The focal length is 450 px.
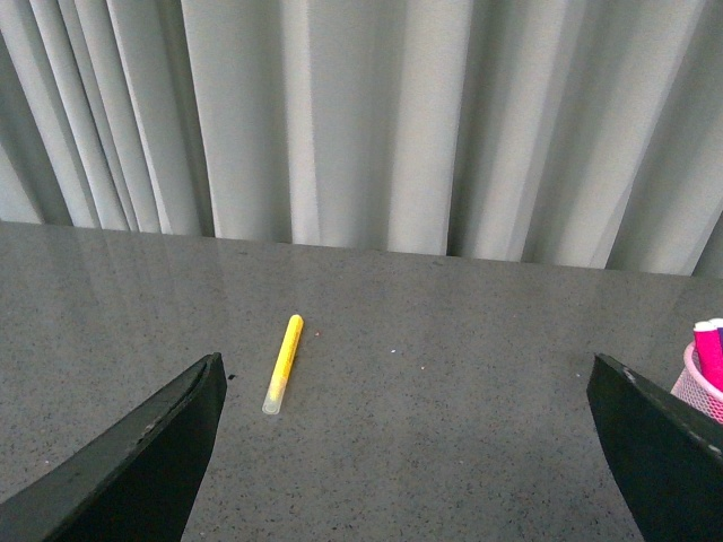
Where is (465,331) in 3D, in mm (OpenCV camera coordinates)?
(121, 62, 520)

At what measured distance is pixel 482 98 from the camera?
23.18 inches

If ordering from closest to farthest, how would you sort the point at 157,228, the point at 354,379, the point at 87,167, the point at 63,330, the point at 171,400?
the point at 171,400 → the point at 354,379 → the point at 63,330 → the point at 87,167 → the point at 157,228

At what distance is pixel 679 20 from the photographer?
483 mm

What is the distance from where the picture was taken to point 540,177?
613 millimetres

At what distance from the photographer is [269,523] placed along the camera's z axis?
31.9cm

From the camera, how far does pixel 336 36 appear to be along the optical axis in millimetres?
535

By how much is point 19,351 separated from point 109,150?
1.014 feet

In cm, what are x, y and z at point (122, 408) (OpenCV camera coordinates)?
(-21.5, 11.8, 40.3)

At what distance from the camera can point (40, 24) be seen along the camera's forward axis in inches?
21.06

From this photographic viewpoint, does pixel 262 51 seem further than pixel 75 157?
No

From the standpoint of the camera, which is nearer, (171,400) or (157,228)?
(171,400)

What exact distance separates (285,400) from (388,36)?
444 mm

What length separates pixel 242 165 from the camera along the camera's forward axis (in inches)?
25.23

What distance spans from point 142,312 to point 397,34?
0.453 m

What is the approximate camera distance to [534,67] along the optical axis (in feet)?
1.729

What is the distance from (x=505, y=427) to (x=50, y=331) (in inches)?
19.11

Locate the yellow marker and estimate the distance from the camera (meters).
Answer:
[284, 361], 0.442 meters
